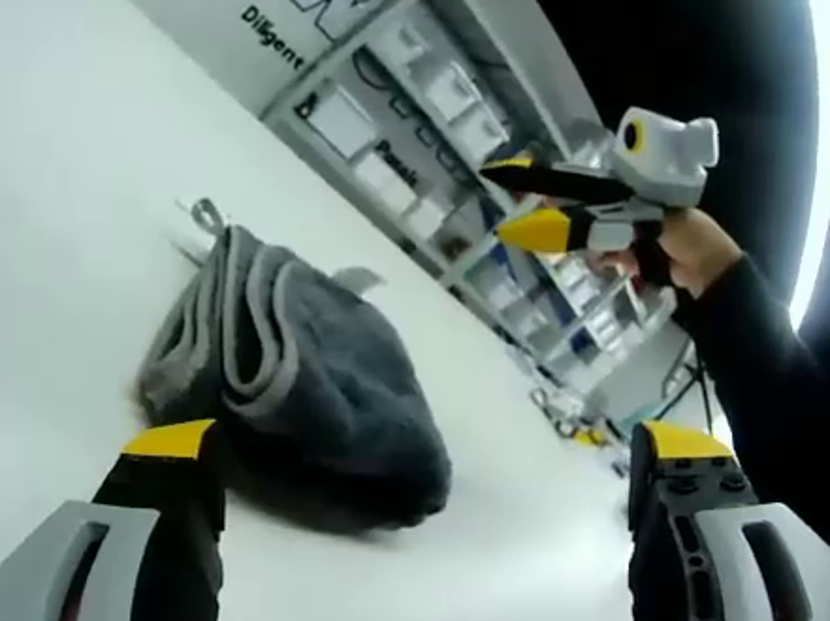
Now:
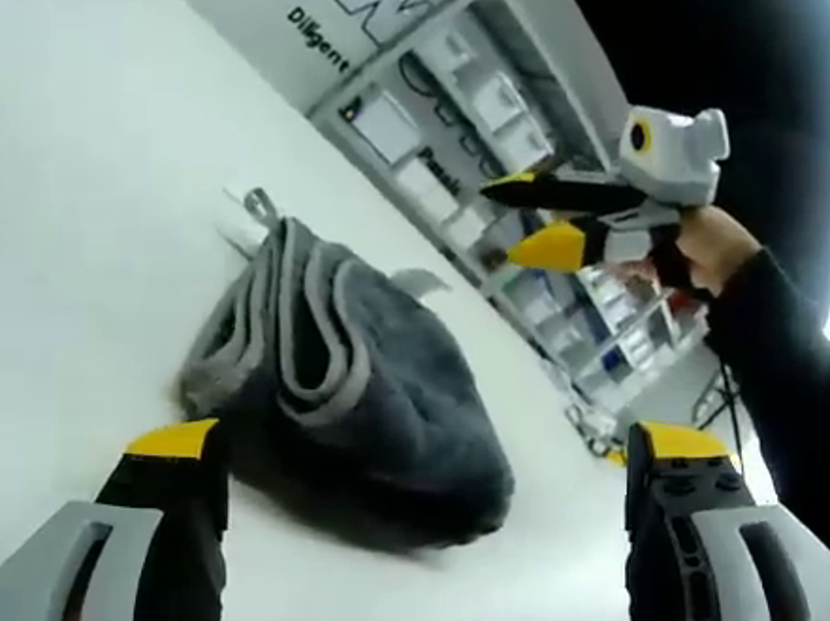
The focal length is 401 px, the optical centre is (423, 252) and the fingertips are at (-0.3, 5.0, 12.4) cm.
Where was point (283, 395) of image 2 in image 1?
[227, 390]
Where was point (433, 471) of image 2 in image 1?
[367, 454]
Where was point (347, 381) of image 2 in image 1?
[278, 373]
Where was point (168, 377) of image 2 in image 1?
[128, 379]
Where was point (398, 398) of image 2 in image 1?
[325, 387]
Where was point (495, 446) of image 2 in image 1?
[430, 429]
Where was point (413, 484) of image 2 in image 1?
[350, 467]
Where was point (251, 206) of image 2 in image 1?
[198, 216]
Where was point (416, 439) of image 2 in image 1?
[347, 424]
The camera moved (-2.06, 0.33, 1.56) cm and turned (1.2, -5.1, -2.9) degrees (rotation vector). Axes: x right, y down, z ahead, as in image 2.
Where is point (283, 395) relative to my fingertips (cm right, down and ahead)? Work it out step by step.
In image 1: (227, 390)
Lens distortion: too large to triangulate
Depth: about 14.9 cm
Right of the camera: about -5.7 cm
Down from the camera: about 5.8 cm
From the fingertips = (right, down, depth) - fingertips = (-5.7, 5.8, 14.9) - (-0.3, 5.0, 12.4) = (-5.4, 0.8, 2.5) cm
Would the fingertips close on that exact spot? no
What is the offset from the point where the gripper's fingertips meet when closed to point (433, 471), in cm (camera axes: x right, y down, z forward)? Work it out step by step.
In image 1: (367, 454)
Lens distortion: too large to triangulate
Depth: about 15.6 cm
Right of the camera: about 0.5 cm
Down from the camera: about 9.5 cm
From the fingertips = (right, down, depth) - fingertips = (0.5, 9.5, 15.6) - (-0.3, 5.0, 12.4) = (0.8, 4.5, 3.2) cm
Would the fingertips close on that exact spot? no
